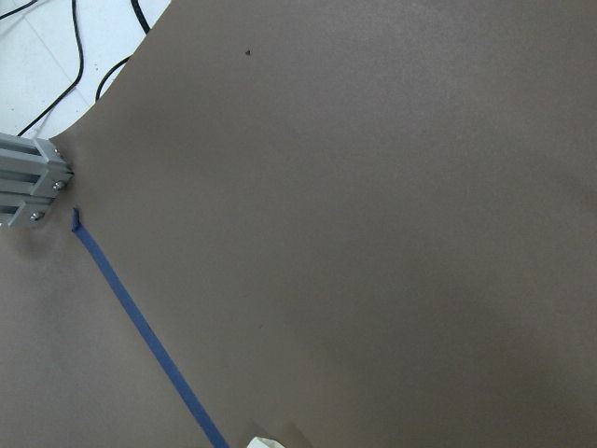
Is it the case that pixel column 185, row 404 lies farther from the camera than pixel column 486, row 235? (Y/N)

Y

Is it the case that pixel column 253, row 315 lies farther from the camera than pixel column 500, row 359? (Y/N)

Y

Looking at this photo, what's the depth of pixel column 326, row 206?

26 cm

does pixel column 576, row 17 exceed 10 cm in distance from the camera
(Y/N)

Y

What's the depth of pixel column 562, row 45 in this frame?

21 cm

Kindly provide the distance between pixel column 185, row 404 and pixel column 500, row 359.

20 cm

